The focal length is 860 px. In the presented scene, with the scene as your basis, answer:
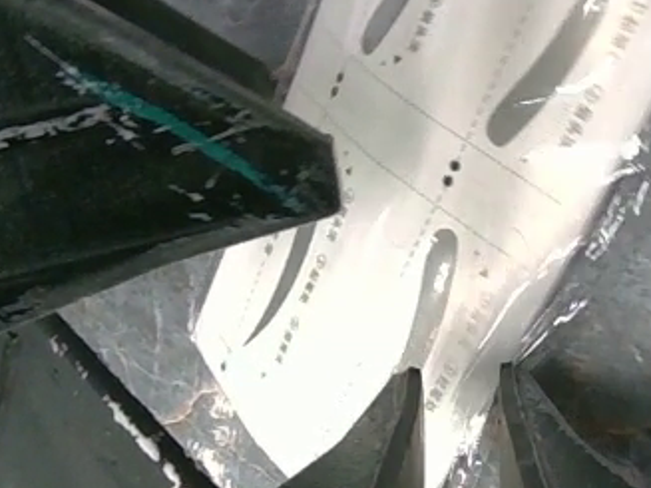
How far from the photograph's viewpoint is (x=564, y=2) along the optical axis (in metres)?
0.142

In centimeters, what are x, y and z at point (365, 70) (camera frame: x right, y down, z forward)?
(0.9, -3.5, 17.7)

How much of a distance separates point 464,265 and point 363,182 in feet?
0.102

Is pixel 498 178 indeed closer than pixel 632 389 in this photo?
No

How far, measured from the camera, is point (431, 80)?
0.538 feet

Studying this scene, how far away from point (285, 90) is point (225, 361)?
0.066 metres

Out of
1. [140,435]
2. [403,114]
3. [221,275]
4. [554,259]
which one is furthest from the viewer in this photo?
[140,435]

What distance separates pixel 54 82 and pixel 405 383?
0.214ft

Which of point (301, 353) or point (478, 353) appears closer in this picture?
point (478, 353)

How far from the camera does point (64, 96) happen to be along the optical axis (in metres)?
0.122

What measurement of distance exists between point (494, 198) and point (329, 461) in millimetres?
68

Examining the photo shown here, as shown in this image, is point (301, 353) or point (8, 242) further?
point (301, 353)

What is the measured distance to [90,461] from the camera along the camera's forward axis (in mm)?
261

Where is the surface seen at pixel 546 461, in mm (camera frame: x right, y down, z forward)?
(26, 25, 97)

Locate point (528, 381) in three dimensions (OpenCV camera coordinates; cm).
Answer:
(3.2, 2.2, 13.3)

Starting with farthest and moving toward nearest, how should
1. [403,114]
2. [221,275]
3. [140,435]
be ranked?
[140,435] → [221,275] → [403,114]

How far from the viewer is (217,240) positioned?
0.450 ft

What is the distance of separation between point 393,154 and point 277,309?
0.049 meters

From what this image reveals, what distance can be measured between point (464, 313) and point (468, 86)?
0.137ft

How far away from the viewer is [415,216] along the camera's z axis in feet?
0.548

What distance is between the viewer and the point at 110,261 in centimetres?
13.1

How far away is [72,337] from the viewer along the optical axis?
27.2cm

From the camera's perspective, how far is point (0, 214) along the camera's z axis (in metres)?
0.125
